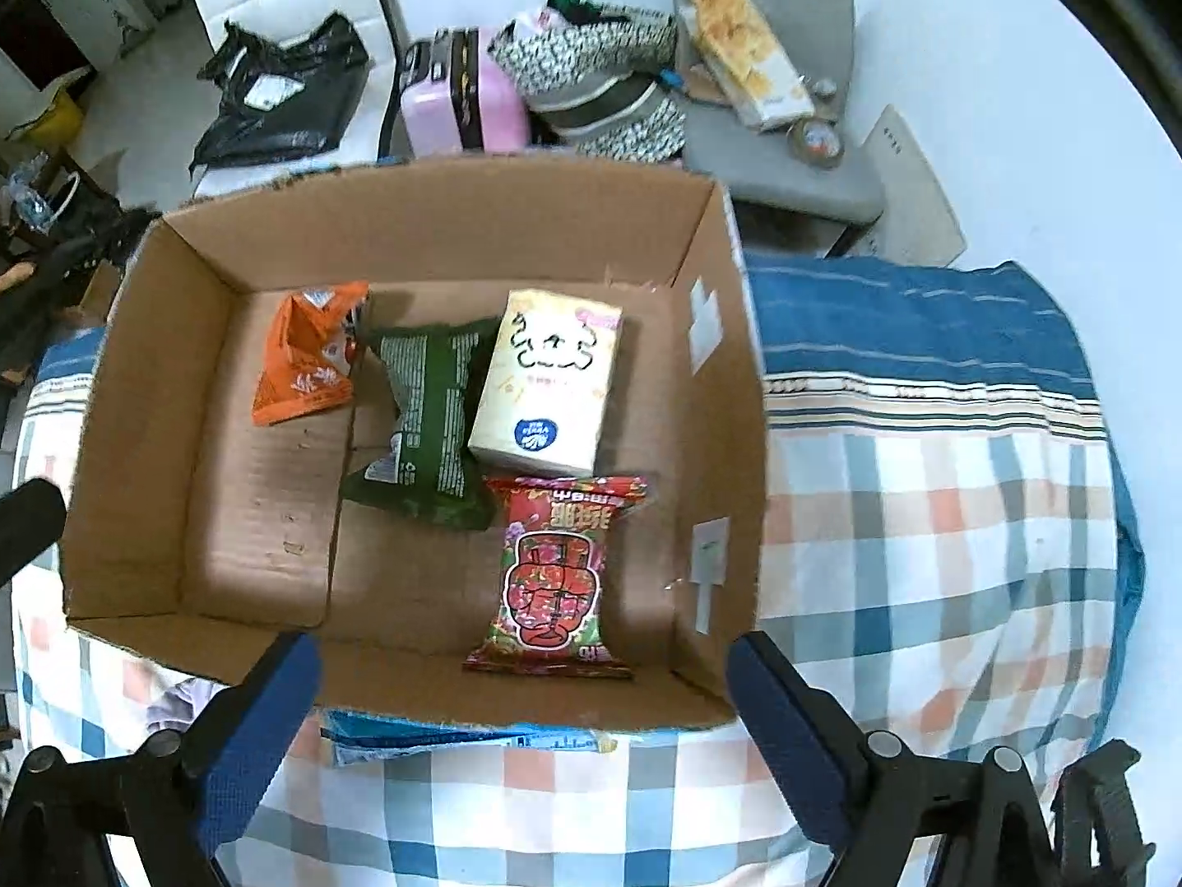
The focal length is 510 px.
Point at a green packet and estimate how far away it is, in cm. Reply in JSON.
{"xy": [436, 369], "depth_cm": 26.1}
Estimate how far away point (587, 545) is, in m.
0.244
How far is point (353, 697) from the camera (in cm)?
18.0
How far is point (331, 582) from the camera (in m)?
0.284
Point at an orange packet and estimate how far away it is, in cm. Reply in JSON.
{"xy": [308, 342], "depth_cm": 27.1}
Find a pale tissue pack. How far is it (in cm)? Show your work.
Position in the image: (555, 350)
Edge pixels: (487, 371), (606, 396)
Span in the image = √((606 − 487)² + (396 − 371)²) = 122 px
Real span ≈ 6.0 cm
Distance = focal length × real span ÷ span in the image = 510 × 6.0 ÷ 122 = 25.1 cm
